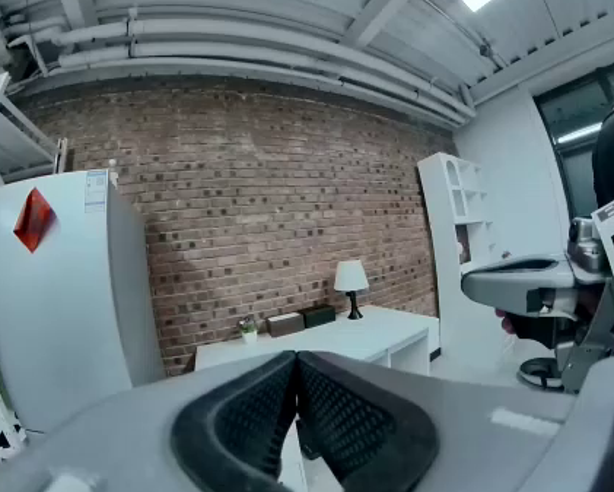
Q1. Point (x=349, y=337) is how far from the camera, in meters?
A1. 1.084 m

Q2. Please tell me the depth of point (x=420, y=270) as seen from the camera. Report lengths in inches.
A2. 78.3 in

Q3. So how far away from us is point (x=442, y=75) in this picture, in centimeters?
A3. 198.4 cm

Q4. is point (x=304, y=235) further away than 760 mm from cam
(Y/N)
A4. Y

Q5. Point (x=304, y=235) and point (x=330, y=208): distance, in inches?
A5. 11.9 in

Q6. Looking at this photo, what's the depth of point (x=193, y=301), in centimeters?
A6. 114.3 cm

